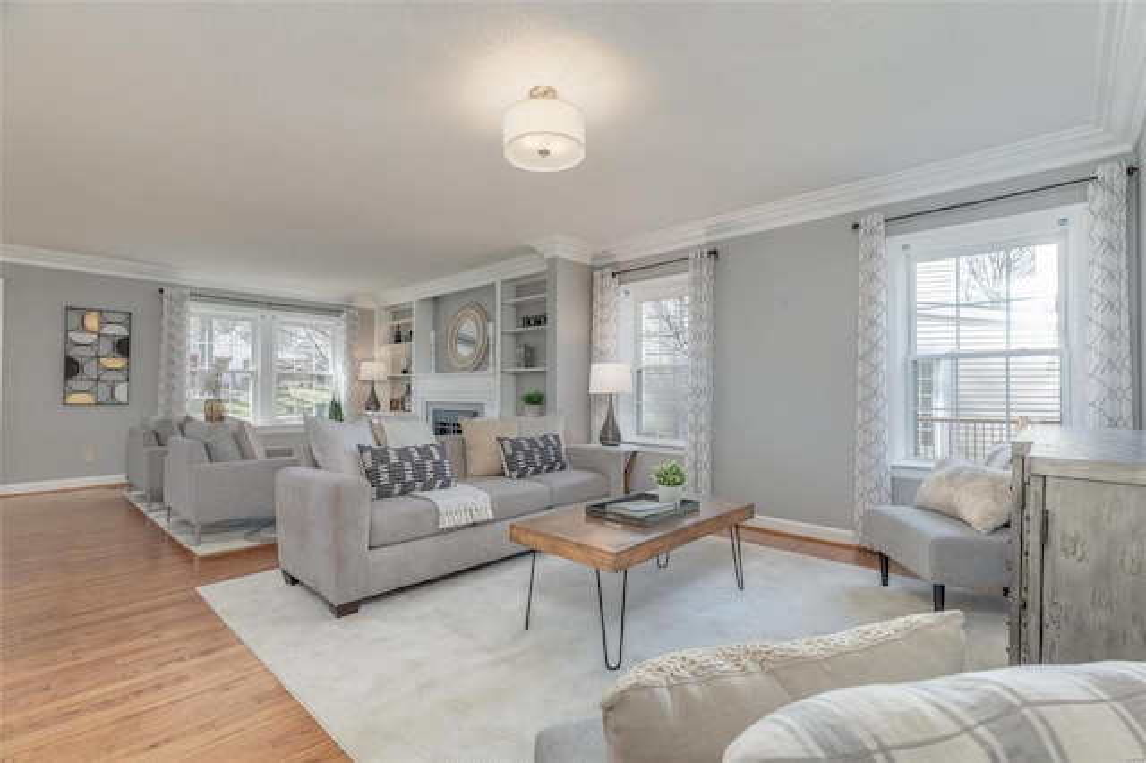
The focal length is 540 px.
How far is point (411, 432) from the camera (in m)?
3.443
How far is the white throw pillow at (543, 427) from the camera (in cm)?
429.7
